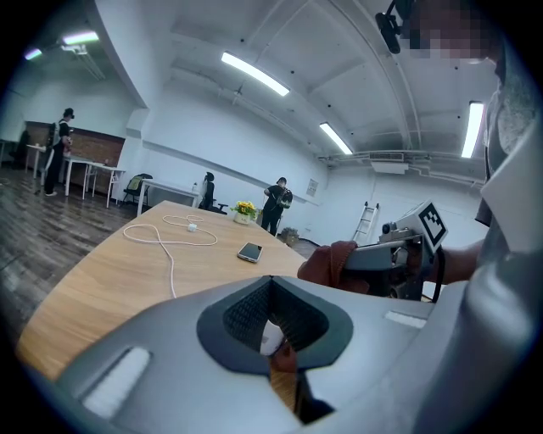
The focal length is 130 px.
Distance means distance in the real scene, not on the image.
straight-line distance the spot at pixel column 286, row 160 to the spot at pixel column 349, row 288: 3.90 metres
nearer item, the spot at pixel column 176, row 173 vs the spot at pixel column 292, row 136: the spot at pixel column 176, row 173
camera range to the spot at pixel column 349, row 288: 0.15 metres
